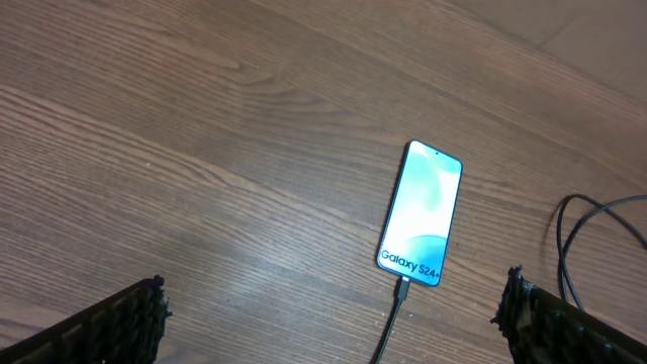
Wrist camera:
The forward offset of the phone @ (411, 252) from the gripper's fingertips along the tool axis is 21.3 centimetres.
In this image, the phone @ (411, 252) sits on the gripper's right.
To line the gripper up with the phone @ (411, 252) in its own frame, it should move 9.4 centimetres right and 15.0 centimetres down.
